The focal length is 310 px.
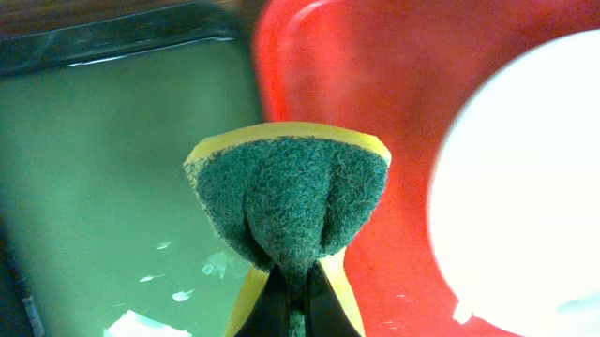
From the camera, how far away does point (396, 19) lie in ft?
0.59

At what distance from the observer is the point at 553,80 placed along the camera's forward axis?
18.4 cm

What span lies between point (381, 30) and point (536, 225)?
0.529 feet

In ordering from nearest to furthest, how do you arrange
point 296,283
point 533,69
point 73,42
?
1. point 296,283
2. point 73,42
3. point 533,69

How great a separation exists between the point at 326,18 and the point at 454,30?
7.7 centimetres

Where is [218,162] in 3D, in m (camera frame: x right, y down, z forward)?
(-0.020, -0.002, 0.075)

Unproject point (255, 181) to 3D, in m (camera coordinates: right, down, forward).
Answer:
(-0.011, 0.003, 0.077)

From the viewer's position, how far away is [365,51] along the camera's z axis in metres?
0.18

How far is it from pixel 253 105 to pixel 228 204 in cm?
11.5

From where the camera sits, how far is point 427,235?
20.0 centimetres

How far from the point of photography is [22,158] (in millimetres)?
186

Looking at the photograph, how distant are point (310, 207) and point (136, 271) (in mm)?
176

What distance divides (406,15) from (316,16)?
54mm

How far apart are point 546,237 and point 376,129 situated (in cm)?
13.5

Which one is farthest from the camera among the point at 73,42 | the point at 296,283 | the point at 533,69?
the point at 533,69

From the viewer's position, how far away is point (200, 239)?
197 millimetres

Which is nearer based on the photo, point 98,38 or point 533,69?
point 98,38

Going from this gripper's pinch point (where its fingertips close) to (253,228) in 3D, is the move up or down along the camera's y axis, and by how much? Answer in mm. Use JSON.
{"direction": "up", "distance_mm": 18}

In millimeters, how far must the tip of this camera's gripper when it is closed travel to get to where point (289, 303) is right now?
24

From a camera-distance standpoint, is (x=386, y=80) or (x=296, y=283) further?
(x=386, y=80)

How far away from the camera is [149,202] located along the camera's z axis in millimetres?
193

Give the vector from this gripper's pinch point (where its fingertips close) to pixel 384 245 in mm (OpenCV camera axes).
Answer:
(56, 17, 105)

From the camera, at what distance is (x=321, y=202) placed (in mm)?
79

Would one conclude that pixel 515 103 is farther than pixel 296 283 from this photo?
Yes

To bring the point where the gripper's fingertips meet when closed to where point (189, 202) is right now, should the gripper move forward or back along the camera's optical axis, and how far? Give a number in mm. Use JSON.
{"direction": "forward", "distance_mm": 98}

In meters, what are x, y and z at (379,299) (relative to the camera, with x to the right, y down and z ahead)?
(0.053, 0.089, 0.207)

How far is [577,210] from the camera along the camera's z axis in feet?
0.64
